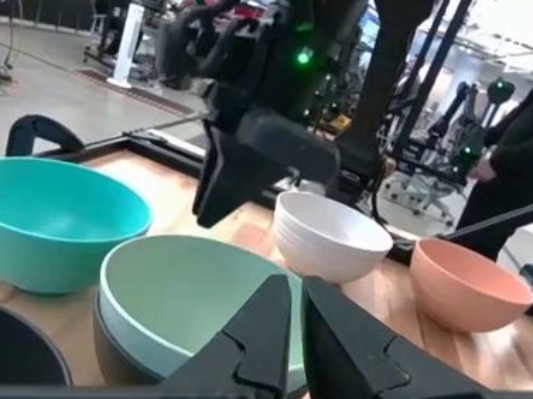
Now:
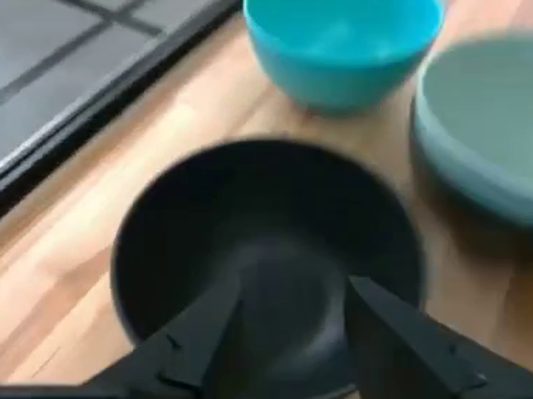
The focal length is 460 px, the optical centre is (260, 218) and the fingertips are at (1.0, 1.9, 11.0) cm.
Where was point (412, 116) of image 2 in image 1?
[97, 295]
